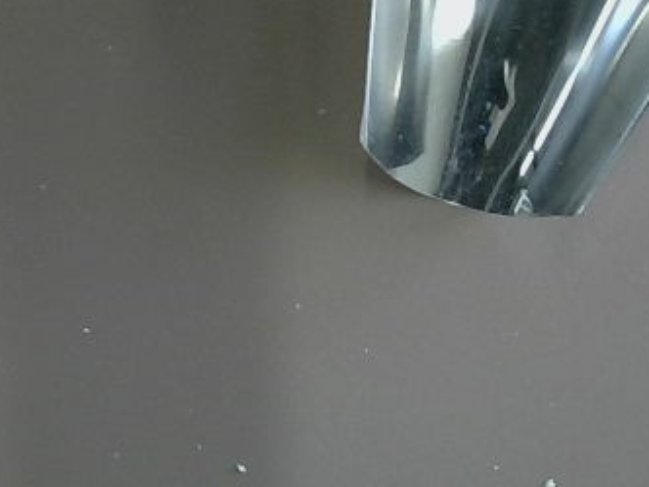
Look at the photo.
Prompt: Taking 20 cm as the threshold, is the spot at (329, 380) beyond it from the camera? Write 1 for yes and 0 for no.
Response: 1

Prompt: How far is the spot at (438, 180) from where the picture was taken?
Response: 27.9 cm

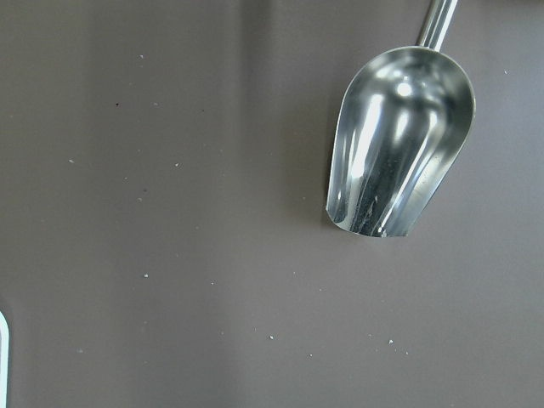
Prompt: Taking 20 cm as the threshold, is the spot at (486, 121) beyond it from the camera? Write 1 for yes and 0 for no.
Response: 1

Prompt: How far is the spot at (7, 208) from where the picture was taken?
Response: 32.4 cm

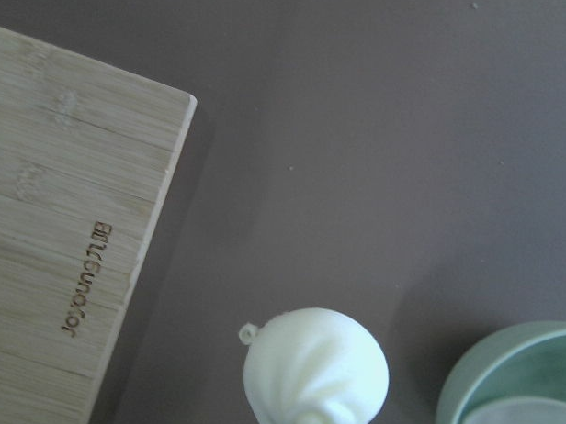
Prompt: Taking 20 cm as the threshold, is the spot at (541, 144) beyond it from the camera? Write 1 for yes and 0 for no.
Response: 1

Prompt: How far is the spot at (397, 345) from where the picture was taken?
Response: 27.7 cm

